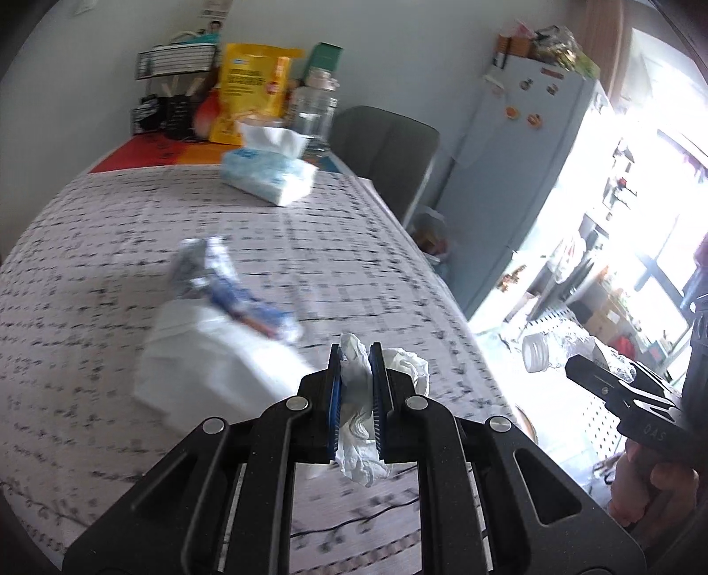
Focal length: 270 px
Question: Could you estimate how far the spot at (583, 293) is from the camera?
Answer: 2077 mm

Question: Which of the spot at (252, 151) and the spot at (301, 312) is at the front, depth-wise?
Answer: The spot at (301, 312)

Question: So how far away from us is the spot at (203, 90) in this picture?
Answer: 563 mm

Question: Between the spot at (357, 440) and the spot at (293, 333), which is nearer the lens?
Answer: The spot at (357, 440)

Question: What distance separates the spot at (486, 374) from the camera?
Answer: 255 mm

